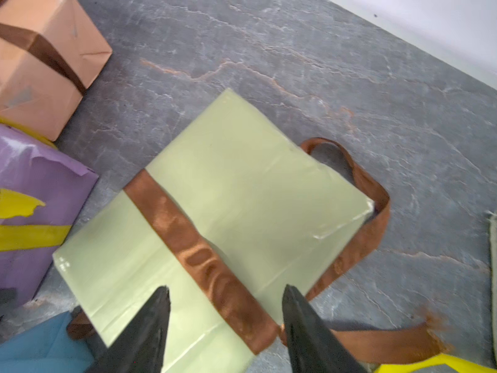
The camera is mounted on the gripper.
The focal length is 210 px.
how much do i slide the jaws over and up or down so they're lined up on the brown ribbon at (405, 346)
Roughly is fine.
Right by 14 cm, down by 9 cm.

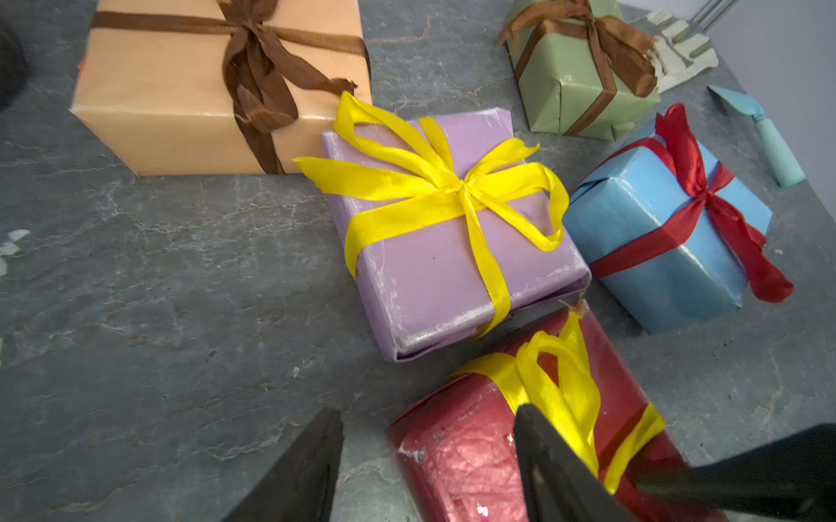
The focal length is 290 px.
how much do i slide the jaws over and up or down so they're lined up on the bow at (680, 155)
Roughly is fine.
Right by 22 cm, up by 5 cm.

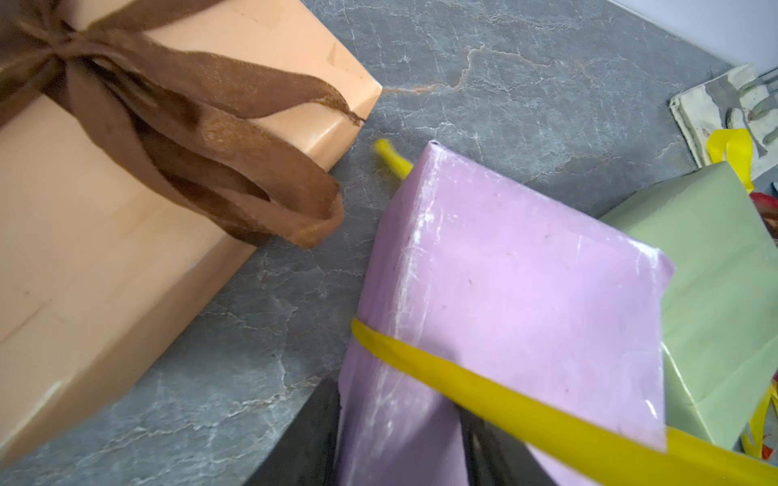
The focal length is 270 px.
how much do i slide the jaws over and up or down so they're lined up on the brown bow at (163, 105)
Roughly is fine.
Left by 8 cm, up by 8 cm.

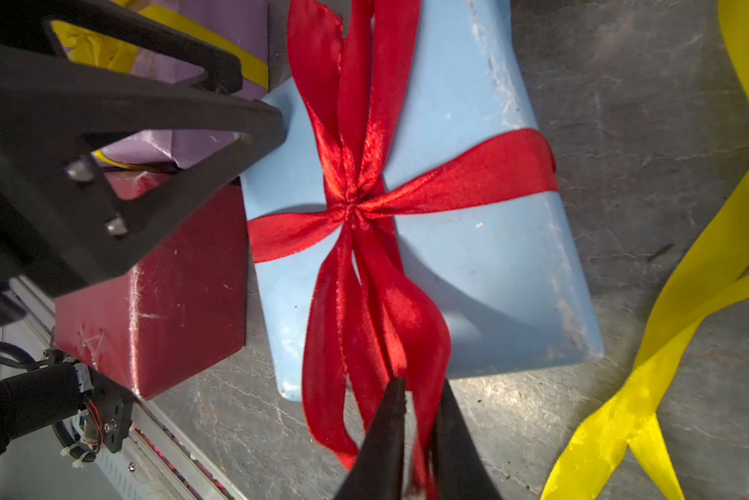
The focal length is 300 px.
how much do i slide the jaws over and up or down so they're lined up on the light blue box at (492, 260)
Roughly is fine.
Right by 2 cm, up by 4 cm.

